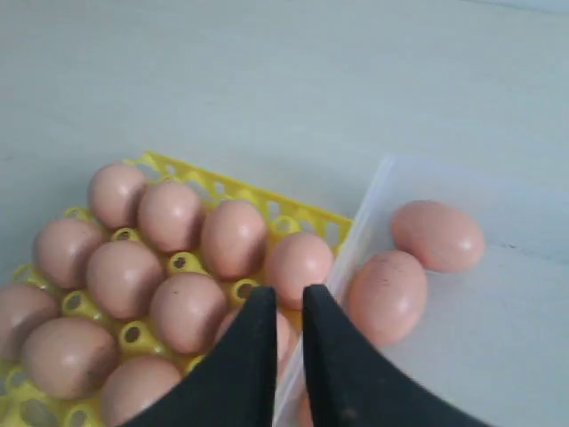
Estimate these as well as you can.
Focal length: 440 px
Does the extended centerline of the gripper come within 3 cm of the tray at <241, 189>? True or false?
False
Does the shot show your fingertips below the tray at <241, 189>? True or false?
True
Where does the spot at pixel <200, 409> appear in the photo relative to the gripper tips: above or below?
Below
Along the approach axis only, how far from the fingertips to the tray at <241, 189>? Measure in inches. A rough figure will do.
8 in
